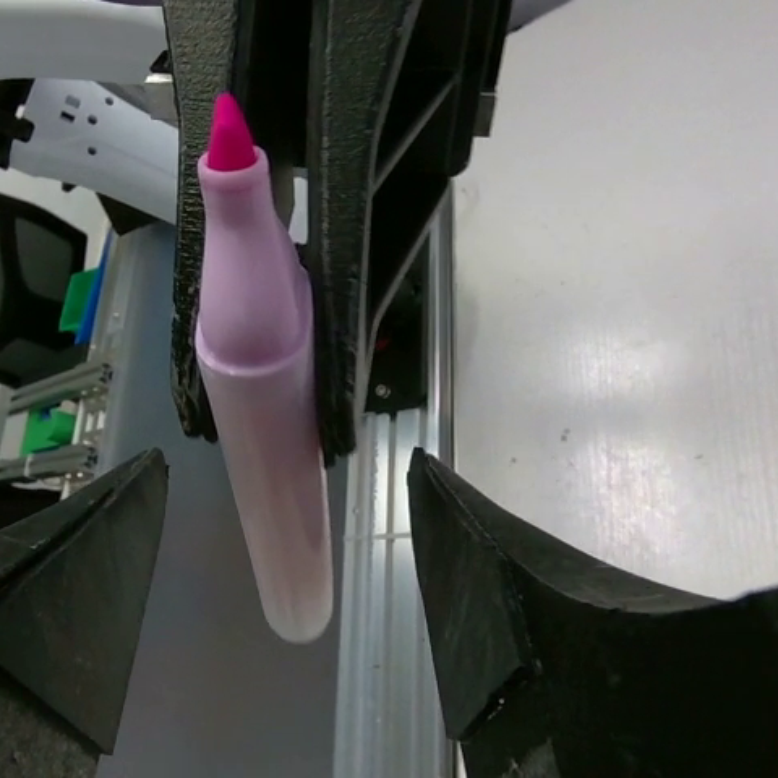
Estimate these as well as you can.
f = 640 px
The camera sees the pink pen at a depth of 7.4 centimetres.
